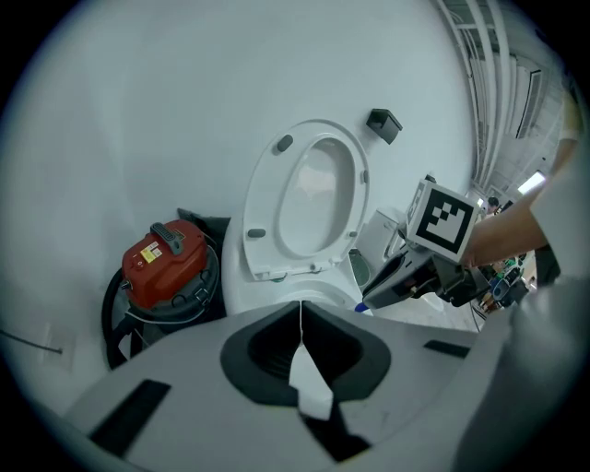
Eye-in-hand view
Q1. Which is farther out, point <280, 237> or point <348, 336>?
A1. point <280, 237>

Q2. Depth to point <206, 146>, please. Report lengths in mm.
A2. 413

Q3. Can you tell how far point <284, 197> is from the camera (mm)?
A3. 284

